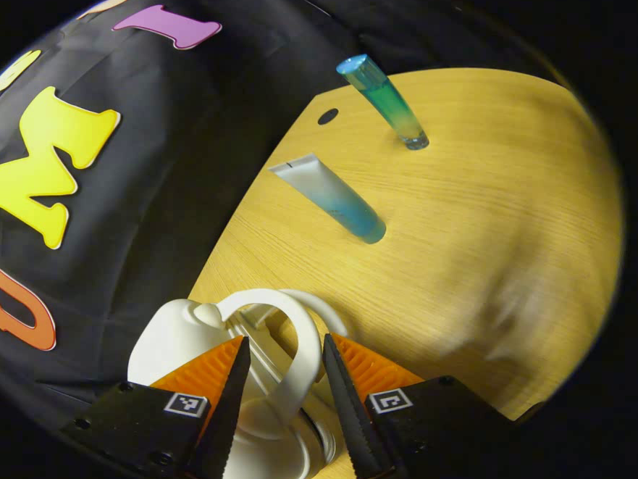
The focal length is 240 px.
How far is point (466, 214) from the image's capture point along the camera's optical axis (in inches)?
6.32

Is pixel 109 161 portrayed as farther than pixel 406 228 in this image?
Yes

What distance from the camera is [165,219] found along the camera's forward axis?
368 millimetres

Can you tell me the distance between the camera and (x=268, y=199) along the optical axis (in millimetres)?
387

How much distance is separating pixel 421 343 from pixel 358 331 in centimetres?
5.4

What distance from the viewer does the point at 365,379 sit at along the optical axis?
85 mm

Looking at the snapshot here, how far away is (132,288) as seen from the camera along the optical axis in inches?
13.68

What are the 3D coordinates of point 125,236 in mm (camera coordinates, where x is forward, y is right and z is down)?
(323, -364, -7)

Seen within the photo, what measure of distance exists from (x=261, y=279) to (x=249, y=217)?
0.16 m

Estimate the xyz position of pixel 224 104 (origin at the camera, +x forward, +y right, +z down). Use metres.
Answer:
(0.370, -0.183, -0.321)

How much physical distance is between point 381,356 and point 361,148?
0.28 metres

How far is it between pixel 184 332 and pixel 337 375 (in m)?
0.12

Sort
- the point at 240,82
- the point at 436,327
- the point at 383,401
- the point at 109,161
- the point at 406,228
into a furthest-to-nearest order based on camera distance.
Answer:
the point at 240,82 > the point at 109,161 > the point at 406,228 > the point at 436,327 > the point at 383,401

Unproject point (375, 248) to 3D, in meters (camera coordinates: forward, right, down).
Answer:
(0.204, 0.052, 0.009)

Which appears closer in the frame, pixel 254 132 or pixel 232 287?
pixel 232 287

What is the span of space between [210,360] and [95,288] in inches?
17.82

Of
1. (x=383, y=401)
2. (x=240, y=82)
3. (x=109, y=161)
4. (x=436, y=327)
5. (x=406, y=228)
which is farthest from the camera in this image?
(x=240, y=82)

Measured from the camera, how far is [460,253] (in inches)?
5.98

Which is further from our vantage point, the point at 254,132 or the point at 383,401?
the point at 254,132

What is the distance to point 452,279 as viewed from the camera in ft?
0.49

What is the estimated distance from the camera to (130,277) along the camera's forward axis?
13.47 inches

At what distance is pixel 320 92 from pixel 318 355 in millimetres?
651

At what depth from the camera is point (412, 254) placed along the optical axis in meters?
0.18
